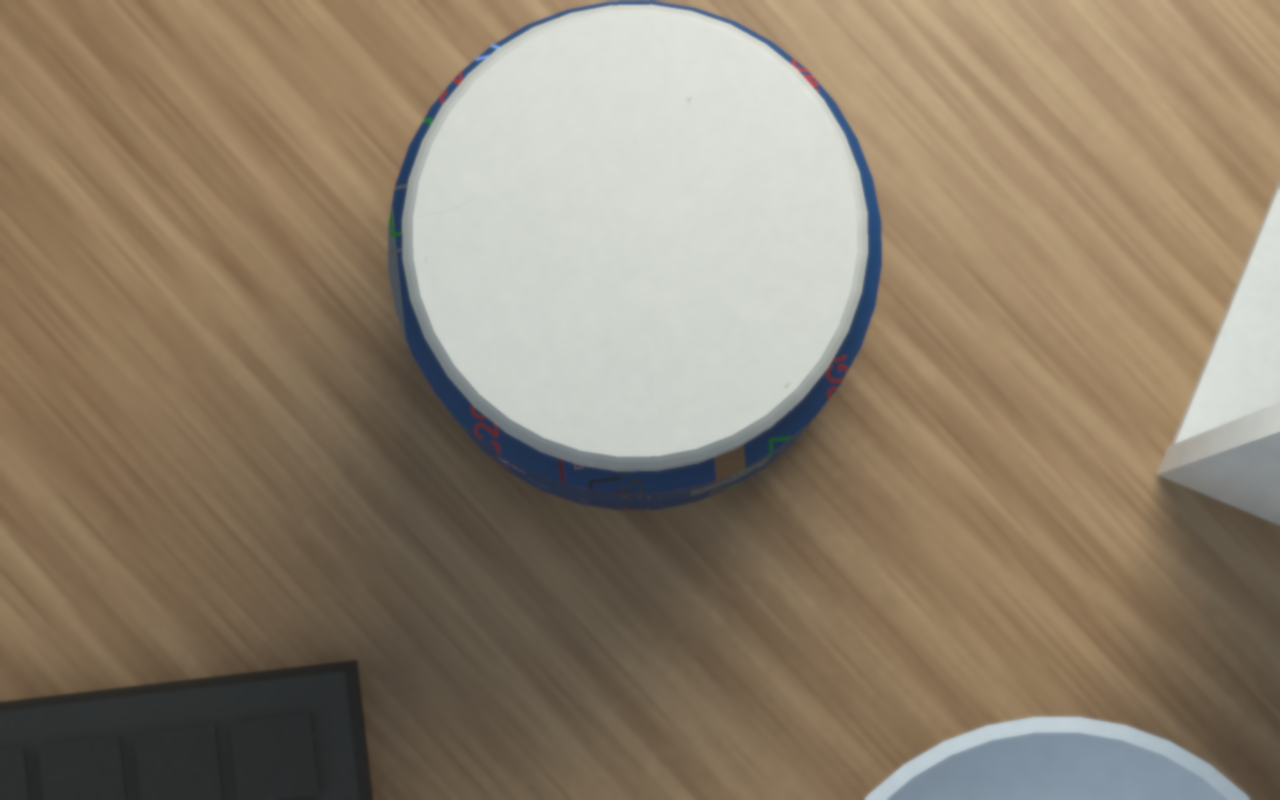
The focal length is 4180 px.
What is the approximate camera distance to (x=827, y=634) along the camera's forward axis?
0.844 metres

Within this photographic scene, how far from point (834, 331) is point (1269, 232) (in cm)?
14.6

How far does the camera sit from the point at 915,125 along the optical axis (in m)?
0.850

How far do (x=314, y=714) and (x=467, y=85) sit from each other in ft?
0.504

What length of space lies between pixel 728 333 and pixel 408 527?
0.134m

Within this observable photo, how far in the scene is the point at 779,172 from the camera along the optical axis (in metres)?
0.734

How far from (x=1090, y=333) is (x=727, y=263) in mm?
138

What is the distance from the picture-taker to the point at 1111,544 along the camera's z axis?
845mm

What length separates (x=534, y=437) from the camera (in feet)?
2.401

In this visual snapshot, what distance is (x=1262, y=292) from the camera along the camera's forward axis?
842 millimetres

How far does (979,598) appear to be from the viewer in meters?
0.844

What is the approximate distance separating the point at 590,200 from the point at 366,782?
0.153 m

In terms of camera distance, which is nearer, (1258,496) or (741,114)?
(741,114)

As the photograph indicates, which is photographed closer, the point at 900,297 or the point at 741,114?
the point at 741,114

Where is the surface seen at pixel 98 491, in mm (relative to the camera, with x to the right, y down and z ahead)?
(-109, 18, 845)

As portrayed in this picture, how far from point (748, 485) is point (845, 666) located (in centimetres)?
4.1

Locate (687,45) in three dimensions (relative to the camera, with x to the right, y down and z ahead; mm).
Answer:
(8, -62, 736)

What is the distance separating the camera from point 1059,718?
815 millimetres

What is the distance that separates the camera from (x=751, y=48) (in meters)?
0.736

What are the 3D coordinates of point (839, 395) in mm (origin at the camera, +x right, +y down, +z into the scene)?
(40, -1, 847)
